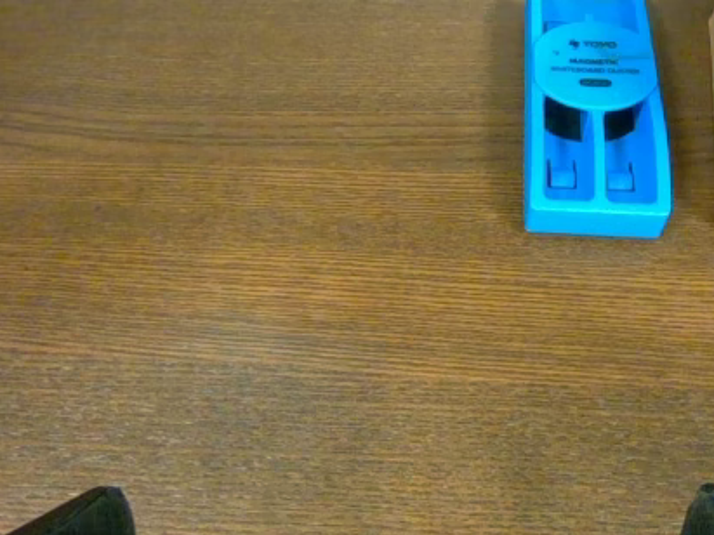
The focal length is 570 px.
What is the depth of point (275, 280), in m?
0.225
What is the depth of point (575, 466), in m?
0.184
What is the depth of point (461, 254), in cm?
22.6
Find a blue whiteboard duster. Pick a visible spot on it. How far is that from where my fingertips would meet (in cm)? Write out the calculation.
Where the fingertips would meet: at (409, 514), depth: about 9.5 cm
Blue whiteboard duster: at (596, 131), depth: about 22.2 cm
Ahead = object depth - fingertip depth = 22.2 - 9.5 = 12.7 cm
Right of the fingertips: about 7.3 cm
Down from the fingertips: about -10.6 cm
Straight-line distance = sqrt(ahead^2 + right^2 + down^2) = sqrt(12.7^2 + 7.3^2 + (-10.6)^2) = 18.1 cm
